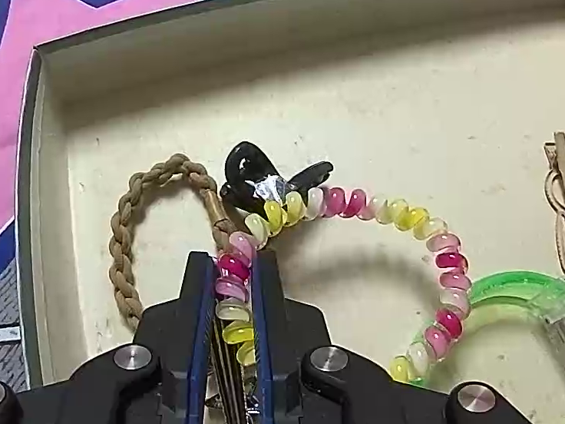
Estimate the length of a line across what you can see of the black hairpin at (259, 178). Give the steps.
Actual span ≈ 2.6 cm
Endpoints: (224, 170), (307, 191)
Apparent span = √((307 - 224)² + (191 - 170)²) = 86 px
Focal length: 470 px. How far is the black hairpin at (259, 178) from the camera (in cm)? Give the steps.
Depth = focal length · actual span / apparent span = 470 · 2.6 / 86 = 14.2 cm
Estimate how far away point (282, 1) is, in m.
0.183
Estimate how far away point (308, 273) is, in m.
0.145
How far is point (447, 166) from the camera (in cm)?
16.5
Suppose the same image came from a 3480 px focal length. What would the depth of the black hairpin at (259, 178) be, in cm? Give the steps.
Depth = focal length · actual span / apparent span = 3480 · 2.6 / 86 = 105.2 cm
